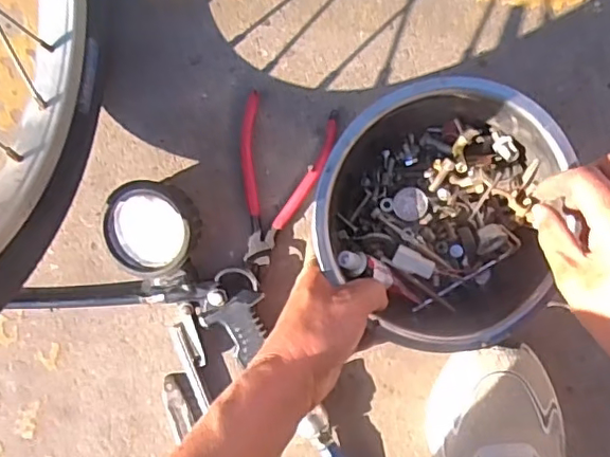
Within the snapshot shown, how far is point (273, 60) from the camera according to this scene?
0.475 metres

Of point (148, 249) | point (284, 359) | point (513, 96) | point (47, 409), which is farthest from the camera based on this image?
point (47, 409)

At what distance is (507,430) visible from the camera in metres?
0.449

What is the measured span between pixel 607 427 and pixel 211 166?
1.306ft

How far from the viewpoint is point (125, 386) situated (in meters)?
0.496

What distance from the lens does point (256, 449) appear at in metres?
0.336

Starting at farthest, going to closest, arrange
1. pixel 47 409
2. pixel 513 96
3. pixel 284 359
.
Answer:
pixel 47 409 > pixel 513 96 > pixel 284 359

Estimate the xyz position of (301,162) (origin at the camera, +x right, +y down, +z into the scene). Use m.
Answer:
(-0.003, -0.054, 0.483)

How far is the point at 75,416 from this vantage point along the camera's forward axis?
19.50 inches

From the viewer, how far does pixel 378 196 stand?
446 mm

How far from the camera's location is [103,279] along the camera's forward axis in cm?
48.6

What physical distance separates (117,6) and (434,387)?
1.325 ft

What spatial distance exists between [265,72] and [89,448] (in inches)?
13.54

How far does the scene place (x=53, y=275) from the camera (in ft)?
1.588

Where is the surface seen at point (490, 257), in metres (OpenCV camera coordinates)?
(0.145, 0.023, 0.461)

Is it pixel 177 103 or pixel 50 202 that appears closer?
pixel 50 202

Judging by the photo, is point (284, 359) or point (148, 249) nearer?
point (284, 359)

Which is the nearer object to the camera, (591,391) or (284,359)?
(284,359)

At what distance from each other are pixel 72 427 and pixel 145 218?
19.6 cm

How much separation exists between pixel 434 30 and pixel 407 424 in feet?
1.072

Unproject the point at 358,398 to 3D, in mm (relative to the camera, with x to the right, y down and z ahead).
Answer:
(45, 143, 497)

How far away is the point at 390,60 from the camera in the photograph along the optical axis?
0.476 metres

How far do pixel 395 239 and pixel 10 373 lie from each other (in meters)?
0.336
